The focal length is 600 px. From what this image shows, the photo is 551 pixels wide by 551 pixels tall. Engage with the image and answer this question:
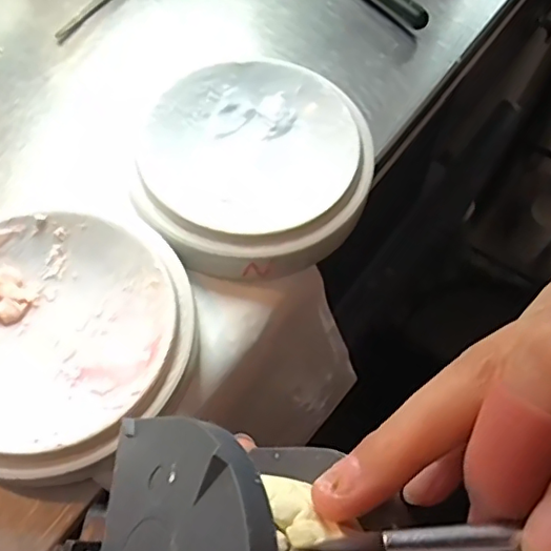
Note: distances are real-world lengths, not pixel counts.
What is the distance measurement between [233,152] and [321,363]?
0.306 feet

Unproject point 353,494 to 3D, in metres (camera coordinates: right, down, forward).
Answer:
(0.016, 0.046, 0.123)

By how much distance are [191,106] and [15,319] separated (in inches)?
4.09

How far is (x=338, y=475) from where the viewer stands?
12.7cm

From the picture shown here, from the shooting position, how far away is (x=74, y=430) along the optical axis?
0.550 feet

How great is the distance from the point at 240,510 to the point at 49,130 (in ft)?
0.617

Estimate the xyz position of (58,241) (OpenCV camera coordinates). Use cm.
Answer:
(-7.4, -1.1, 20.1)

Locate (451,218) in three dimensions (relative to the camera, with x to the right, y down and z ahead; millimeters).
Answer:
(293, -94, 1023)

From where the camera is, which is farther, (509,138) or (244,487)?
(509,138)

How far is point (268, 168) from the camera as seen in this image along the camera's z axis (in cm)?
22.6

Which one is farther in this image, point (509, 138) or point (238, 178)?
point (509, 138)

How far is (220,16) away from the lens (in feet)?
0.925

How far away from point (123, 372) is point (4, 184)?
0.319 ft

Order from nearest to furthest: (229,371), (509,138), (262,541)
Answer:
(262,541)
(229,371)
(509,138)

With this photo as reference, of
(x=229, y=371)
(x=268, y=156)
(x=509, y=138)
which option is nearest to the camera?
(x=229, y=371)

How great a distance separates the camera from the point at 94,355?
18.7cm

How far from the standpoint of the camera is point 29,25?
27.0 centimetres

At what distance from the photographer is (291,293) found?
0.220 metres

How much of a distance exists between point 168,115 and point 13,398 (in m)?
0.117

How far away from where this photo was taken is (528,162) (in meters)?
0.926

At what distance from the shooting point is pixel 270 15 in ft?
0.934

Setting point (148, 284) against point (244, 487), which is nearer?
point (244, 487)

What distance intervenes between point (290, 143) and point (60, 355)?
4.50 inches
